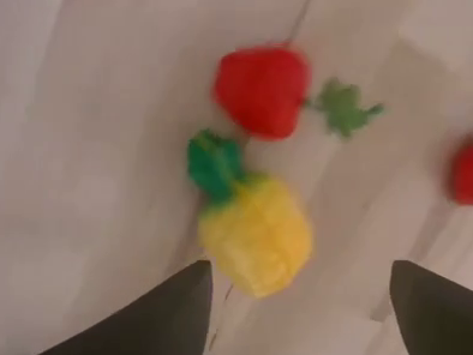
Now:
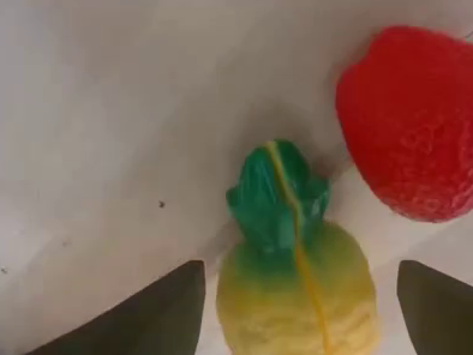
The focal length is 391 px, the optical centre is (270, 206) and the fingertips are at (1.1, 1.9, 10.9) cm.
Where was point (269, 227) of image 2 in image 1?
[211, 174]
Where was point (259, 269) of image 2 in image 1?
[213, 202]
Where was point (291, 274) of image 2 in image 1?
[233, 196]
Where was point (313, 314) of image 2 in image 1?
[252, 210]
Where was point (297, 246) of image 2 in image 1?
[232, 180]
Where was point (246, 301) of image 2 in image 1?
[210, 222]
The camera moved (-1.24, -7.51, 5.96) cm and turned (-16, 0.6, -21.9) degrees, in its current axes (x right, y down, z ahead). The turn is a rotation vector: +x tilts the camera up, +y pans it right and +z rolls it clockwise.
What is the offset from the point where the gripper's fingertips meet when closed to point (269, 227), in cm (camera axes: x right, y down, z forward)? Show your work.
Match in image 1: (211, 174)
Lens distortion: small
Without the rotation = (211, 174) rotated by (16, -0.6, 21.9) degrees = (242, 38)
Parallax in y = 38 - 227 = -189 px
Pixels from centre = 38 - 206 = -168 px
Depth = (focal length * move down - pixels from centre * move ahead) / parallax = (391 * (-7.51) - (-168) * 5.96) / (-189) = (-2936.41 - (-1001.28)) / (-189) = -1935.13 / (-189) = 10.2 cm
Right of the camera = (x - centre x) * depth / focal length = (269 - 270) * 10.2 / 391 = 0.0 cm
Down from the camera = (y - centre y) * depth / focal length = (227 - 206) * 10.2 / 391 = 0.5 cm
Offset = (right, down, depth) - fingertips = (0.0, 0.5, 10.2) - (1.1, 1.9, 10.9) = (-1.1, -1.4, -0.7) cm
If I closed now, would that point be between the fingertips? maybe
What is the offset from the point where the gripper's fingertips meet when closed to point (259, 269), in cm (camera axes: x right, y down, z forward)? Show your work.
Match in image 1: (213, 202)
Lens distortion: small
Without the rotation = (213, 202) rotated by (16, -0.6, 21.9) degrees = (233, 69)
Parallax in y = 69 - 269 = -200 px
Pixels from centre = 69 - 206 = -137 px
Depth = (focal length * move down - pixels from centre * move ahead) / parallax = (391 * (-7.51) - (-137) * 5.96) / (-200) = (-2936.41 - (-816.52)) / (-200) = -2119.89 / (-200) = 10.6 cm
Right of the camera = (x - centre x) * depth / focal length = (259 - 270) * 10.6 / 391 = -0.3 cm
Down from the camera = (y - centre y) * depth / focal length = (269 - 206) * 10.6 / 391 = 1.7 cm
Offset = (right, down, depth) - fingertips = (-0.3, 1.7, 10.6) - (1.1, 1.9, 10.9) = (-1.4, -0.2, -0.3) cm
If I closed now, would that point be between the fingertips? yes
